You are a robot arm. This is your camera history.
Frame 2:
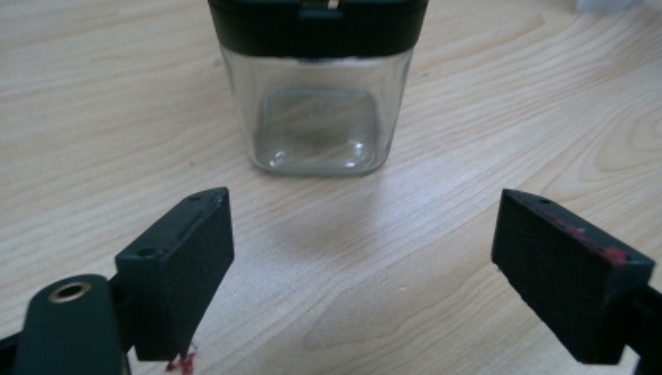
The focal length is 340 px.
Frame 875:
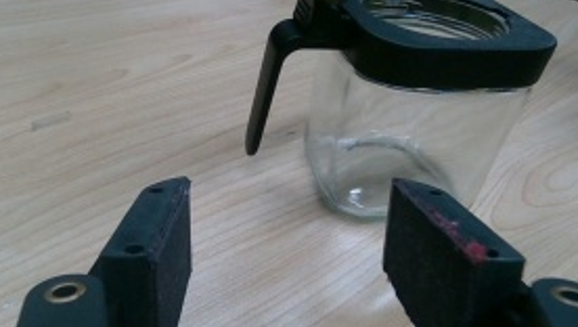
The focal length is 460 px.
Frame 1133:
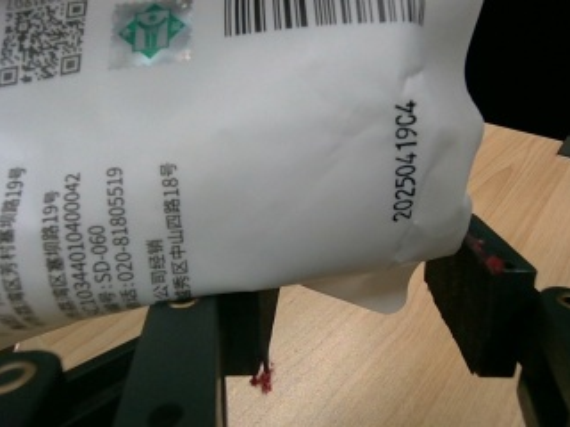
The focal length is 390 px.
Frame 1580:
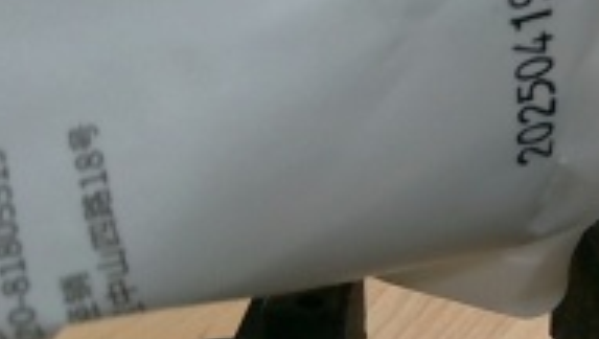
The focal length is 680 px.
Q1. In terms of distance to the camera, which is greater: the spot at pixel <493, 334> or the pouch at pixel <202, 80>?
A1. The spot at pixel <493, 334>

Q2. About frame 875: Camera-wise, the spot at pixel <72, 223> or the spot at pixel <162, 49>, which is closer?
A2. The spot at pixel <72, 223>

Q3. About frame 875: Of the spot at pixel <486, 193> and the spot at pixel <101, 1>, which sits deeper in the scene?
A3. The spot at pixel <101, 1>

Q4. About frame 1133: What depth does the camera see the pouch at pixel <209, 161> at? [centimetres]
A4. Roughly 5.6 cm

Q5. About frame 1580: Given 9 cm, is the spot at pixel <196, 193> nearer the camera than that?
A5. Yes

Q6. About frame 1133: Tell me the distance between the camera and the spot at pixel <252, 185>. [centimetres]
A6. Roughly 5.6 cm

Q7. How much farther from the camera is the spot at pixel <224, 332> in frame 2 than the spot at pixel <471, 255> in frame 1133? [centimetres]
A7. 5.3 cm

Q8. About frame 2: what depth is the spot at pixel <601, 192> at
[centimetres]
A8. Roughly 16.8 cm

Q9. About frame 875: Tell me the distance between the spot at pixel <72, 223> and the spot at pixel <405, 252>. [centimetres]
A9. Roughly 14.2 cm

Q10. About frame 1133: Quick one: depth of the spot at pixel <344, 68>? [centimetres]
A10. Roughly 5.5 cm

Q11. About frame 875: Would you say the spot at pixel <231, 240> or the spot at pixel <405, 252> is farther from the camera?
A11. The spot at pixel <231, 240>

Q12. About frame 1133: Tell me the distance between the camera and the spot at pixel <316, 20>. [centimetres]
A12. Roughly 5.6 cm

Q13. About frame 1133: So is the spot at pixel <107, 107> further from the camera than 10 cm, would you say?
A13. No

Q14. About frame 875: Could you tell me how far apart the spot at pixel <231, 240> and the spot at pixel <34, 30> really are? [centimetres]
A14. Roughly 25.5 cm

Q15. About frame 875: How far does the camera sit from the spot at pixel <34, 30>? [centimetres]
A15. Roughly 32.7 cm

